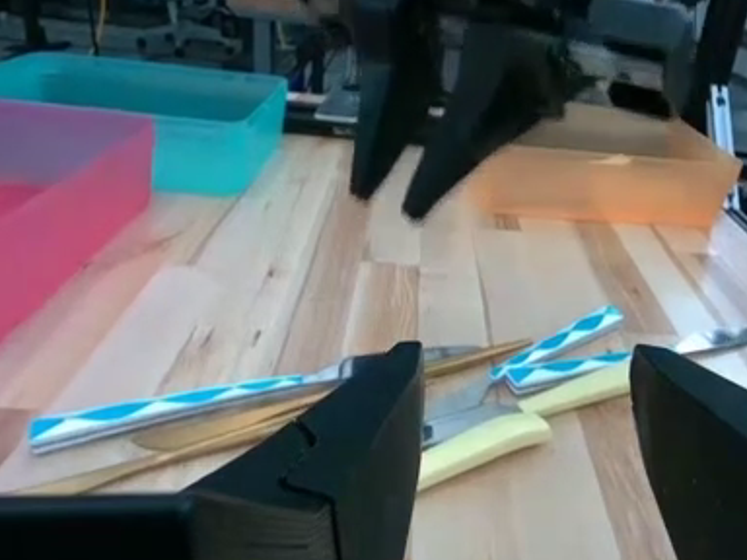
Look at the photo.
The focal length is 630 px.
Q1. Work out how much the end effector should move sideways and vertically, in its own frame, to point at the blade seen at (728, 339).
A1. It's 16.3 cm to the right and 13.8 cm down in the gripper's frame.

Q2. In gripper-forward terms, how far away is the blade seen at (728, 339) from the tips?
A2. Something like 28.3 cm.

